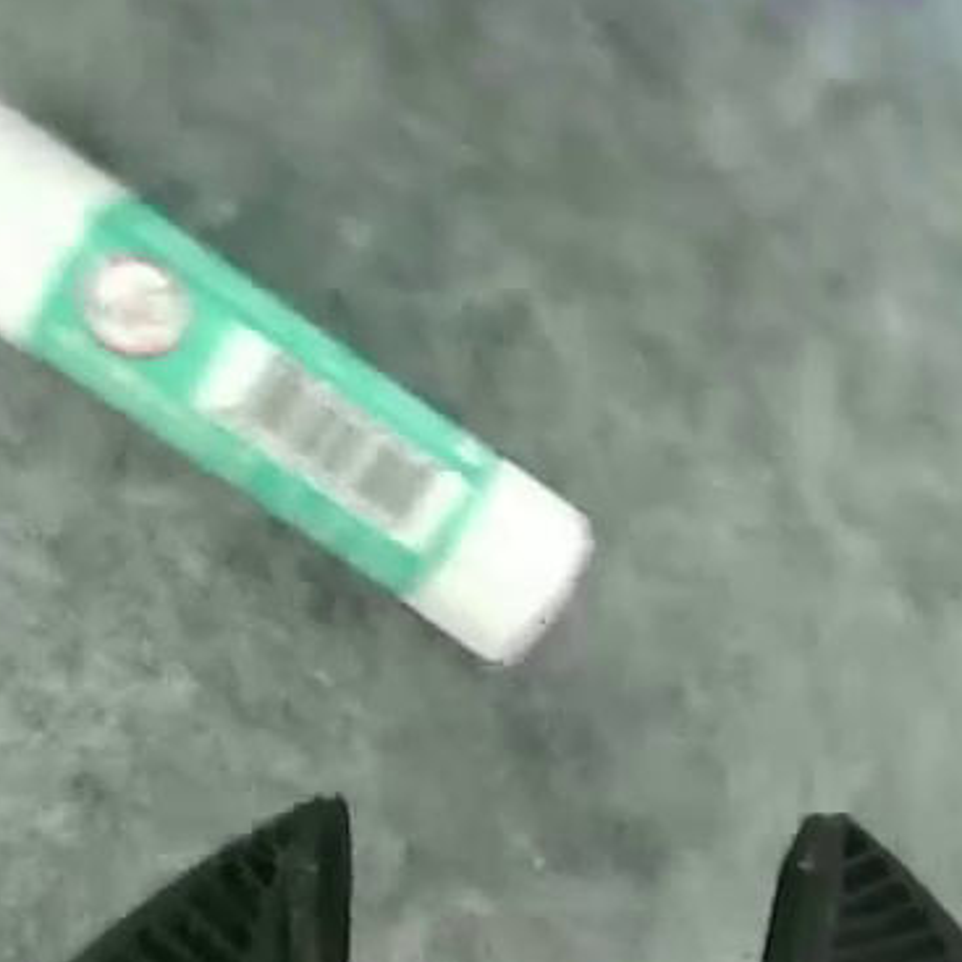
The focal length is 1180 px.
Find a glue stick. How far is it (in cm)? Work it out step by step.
Position in the image: (213, 389)
Edges: (161, 434), (261, 290)
Span in the image = √((261 − 161)² + (434 − 290)²) = 175 px
Physical span ≈ 1.8 cm
Depth = focal length × physical span / span in the image = 1180 × 1.8 / 175 = 12.1 cm
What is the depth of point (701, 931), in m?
0.163
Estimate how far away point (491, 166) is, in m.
0.131
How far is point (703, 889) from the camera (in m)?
0.161
